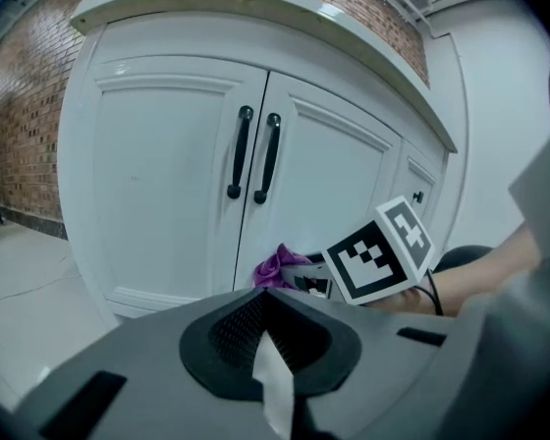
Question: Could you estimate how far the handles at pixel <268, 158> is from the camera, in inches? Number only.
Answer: 6.6

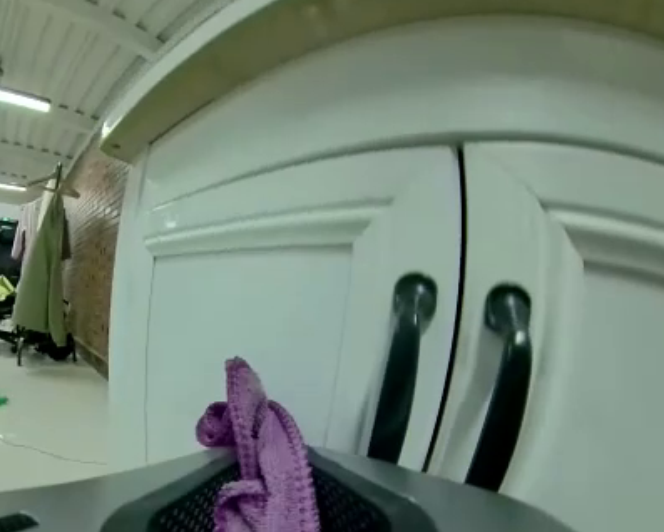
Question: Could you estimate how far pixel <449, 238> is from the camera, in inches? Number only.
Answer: 4.3

